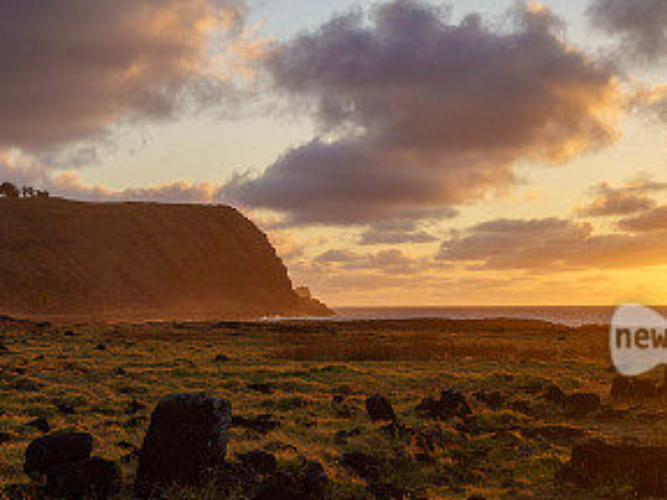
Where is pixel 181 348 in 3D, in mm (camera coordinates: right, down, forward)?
(-8378, 5455, 48044)

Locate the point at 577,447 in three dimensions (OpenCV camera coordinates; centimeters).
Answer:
(424, 359, 1653)

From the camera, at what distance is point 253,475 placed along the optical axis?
42.3 ft

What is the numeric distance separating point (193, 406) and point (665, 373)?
24097mm

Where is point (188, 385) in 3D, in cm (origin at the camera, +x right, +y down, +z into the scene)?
(-472, 441, 2828)

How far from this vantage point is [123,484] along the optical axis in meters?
12.8

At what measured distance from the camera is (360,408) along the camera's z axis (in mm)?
22509

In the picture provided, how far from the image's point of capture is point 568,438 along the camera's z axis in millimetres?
20179

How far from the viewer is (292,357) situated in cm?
4354

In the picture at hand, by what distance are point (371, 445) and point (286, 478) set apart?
581cm

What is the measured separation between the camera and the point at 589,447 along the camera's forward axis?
16.4 meters

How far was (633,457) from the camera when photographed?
1588 cm

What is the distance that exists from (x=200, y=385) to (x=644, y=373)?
17259mm

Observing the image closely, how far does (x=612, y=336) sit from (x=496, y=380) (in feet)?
106

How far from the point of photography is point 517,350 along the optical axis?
166 feet

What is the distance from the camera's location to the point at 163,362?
123 feet

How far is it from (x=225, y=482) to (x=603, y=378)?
26.0 m
